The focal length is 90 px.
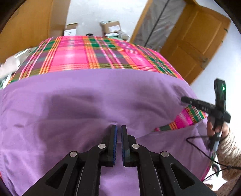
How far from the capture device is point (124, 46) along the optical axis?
414mm

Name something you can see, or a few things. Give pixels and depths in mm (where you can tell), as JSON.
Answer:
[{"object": "wooden door", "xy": [194, 39]}, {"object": "purple garment", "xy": [93, 105], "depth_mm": 151}, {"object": "wooden cabinet", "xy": [33, 24]}]

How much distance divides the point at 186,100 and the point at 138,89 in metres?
0.16

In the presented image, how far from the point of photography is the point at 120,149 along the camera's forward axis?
0.12 m

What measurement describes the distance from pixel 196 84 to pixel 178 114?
1.46 m

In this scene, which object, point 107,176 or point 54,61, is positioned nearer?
point 107,176

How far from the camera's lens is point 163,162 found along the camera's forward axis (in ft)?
0.17

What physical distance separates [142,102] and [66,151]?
0.17 m

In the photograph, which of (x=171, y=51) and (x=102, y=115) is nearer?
(x=102, y=115)

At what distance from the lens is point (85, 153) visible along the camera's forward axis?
6.7 centimetres

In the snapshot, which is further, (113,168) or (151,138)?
(151,138)

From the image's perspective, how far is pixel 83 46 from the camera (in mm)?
303

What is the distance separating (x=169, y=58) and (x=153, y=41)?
47.7cm

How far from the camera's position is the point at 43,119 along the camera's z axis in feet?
0.34

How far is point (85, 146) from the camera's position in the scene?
10.4 centimetres

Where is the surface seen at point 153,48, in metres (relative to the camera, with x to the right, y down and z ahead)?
(0.703, -1.161, 1.637)

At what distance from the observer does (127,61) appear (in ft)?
1.02

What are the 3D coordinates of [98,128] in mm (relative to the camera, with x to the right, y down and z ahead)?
(-30, 34, 121)
